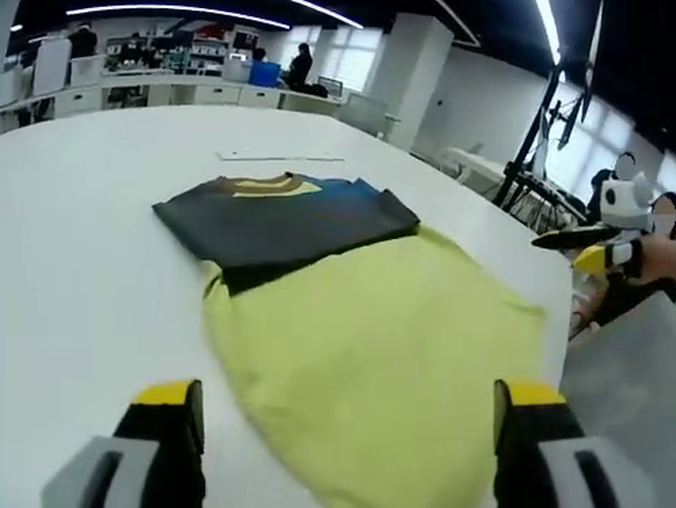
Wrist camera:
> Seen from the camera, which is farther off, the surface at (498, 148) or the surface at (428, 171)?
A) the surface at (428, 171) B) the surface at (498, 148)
B) the surface at (498, 148)
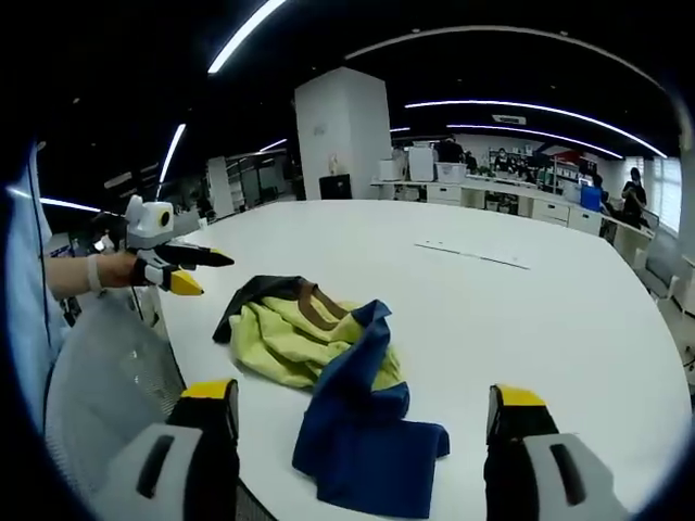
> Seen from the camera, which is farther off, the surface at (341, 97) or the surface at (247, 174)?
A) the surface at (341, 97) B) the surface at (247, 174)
B) the surface at (247, 174)
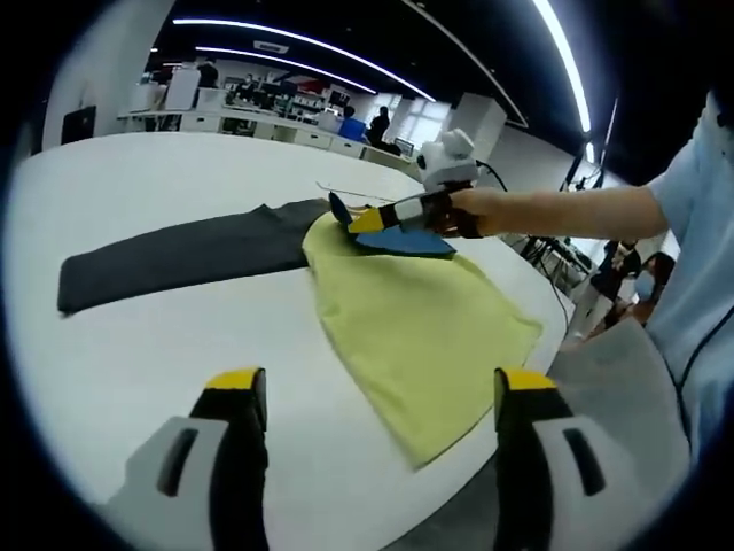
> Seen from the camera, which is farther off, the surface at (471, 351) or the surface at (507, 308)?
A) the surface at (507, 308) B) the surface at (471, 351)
A) the surface at (507, 308)
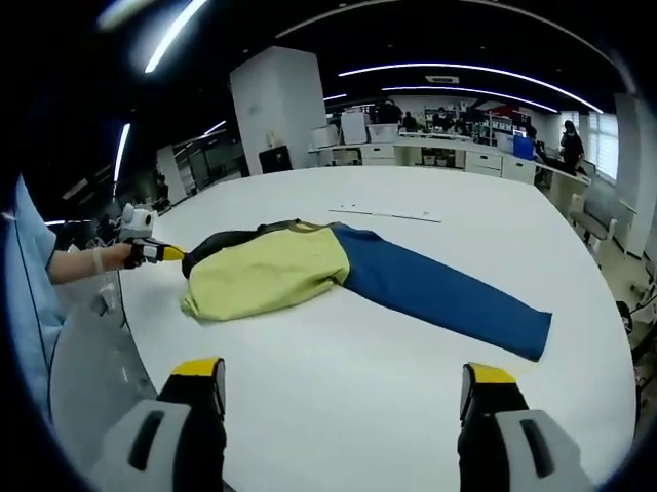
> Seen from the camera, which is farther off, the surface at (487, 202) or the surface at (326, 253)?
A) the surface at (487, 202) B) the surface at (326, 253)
A) the surface at (487, 202)
